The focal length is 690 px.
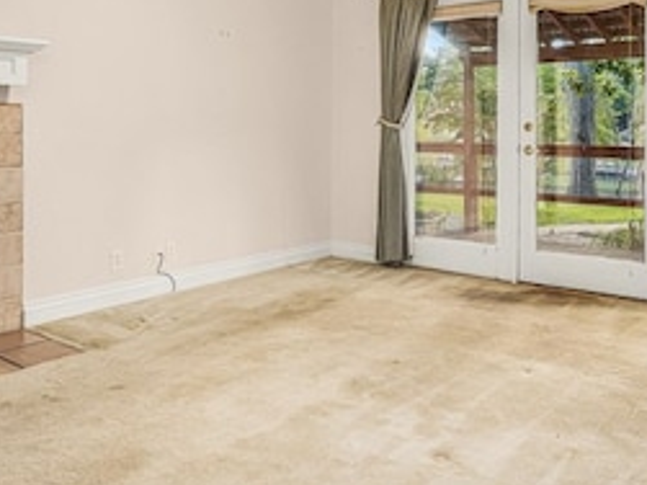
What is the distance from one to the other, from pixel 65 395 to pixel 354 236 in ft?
10.9

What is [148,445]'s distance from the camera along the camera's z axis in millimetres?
2693

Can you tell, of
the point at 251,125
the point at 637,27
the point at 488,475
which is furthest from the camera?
the point at 251,125

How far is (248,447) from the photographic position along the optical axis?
2664mm

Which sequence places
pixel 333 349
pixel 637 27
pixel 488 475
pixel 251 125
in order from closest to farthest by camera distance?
pixel 488 475 < pixel 333 349 < pixel 637 27 < pixel 251 125

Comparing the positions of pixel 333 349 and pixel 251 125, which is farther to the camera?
pixel 251 125

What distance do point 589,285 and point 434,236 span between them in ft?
4.14

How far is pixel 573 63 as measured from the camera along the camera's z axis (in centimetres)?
476

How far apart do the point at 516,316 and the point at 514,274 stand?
951 mm

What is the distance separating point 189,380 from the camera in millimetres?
3312

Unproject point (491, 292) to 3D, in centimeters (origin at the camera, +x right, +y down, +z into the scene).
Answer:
(116, 31, 492)

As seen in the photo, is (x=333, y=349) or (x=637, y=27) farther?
(x=637, y=27)

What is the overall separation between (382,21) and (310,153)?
49.9 inches

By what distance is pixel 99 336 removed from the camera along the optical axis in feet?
12.9

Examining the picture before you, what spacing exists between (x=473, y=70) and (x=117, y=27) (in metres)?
2.68

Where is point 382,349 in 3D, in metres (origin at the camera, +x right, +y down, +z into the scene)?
(0.31, 0.52, 3.73)

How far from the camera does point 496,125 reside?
519cm

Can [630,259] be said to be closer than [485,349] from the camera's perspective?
No

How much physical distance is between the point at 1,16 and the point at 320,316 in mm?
2529

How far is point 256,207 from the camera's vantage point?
5.47 m

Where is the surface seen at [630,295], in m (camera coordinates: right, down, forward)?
(2.05, 0.32, 4.75)

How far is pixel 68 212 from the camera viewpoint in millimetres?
4234

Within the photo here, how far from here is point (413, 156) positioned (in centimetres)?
566
